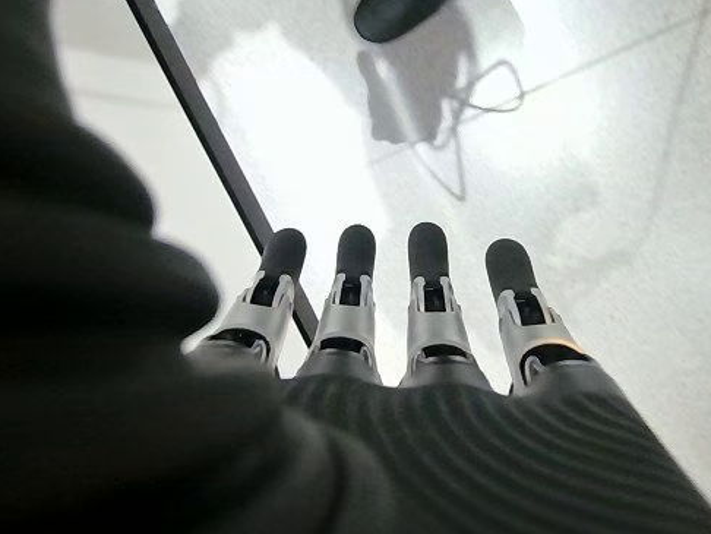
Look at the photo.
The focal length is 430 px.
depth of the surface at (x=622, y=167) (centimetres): 50
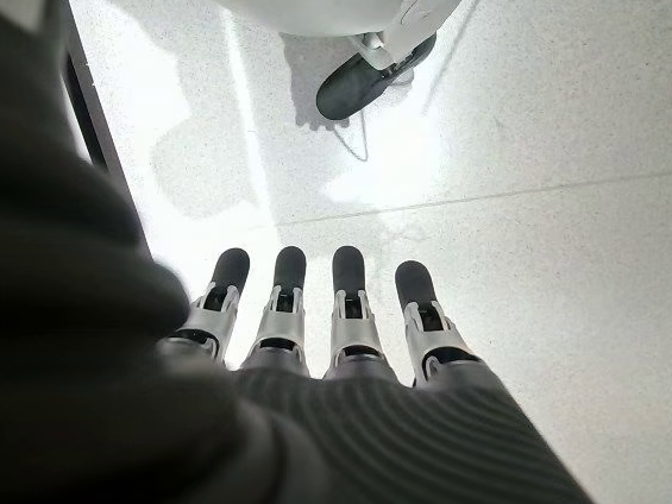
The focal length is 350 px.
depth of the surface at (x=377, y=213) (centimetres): 59
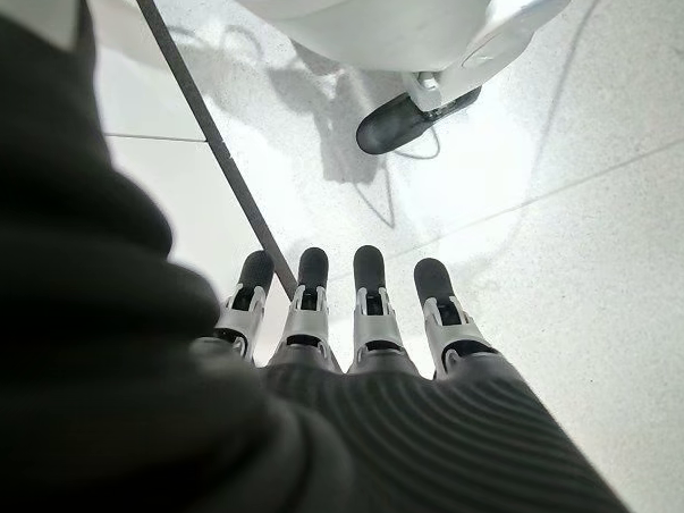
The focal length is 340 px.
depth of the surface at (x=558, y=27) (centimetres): 45
